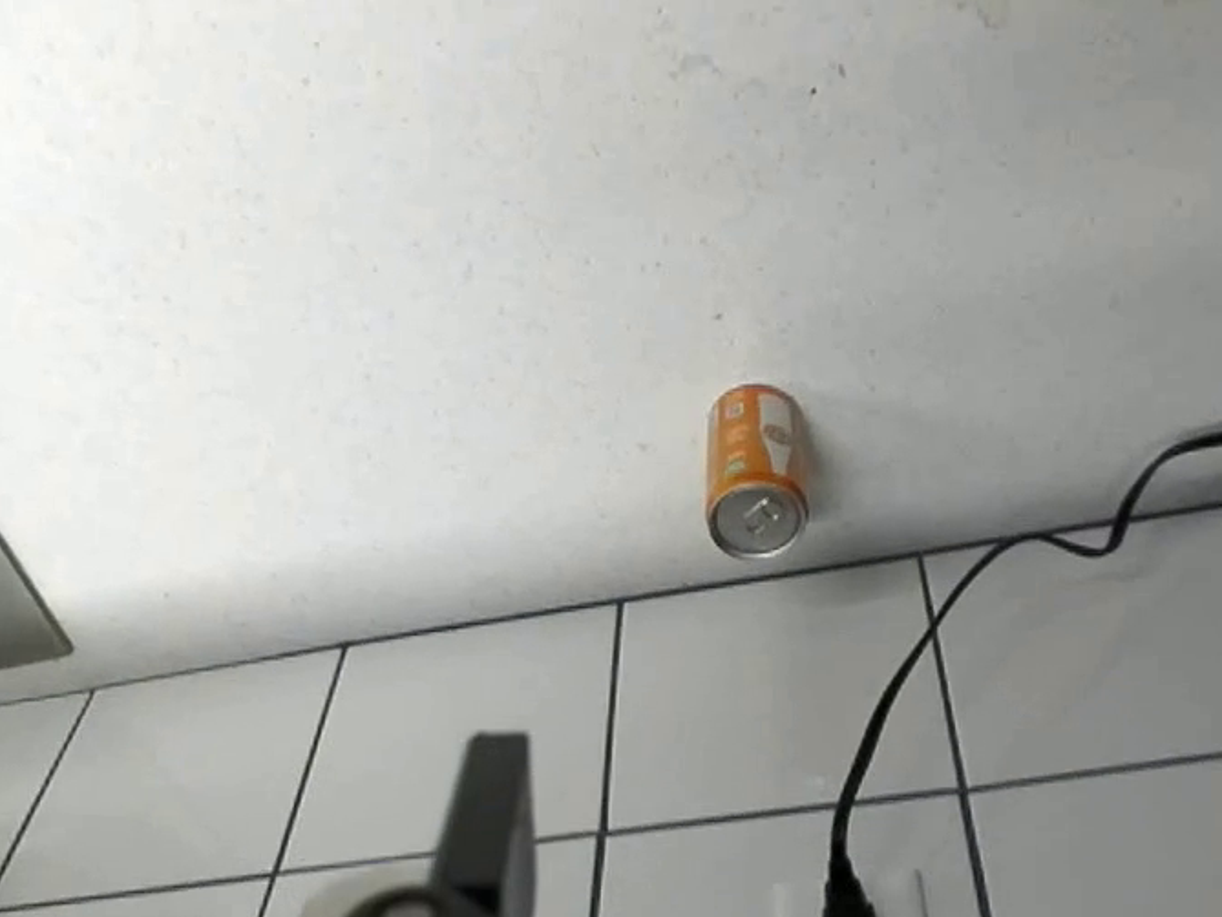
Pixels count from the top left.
1. Can the hand, opened 1.5 inches, get around the can at <751, 419>? Return a boolean.
false
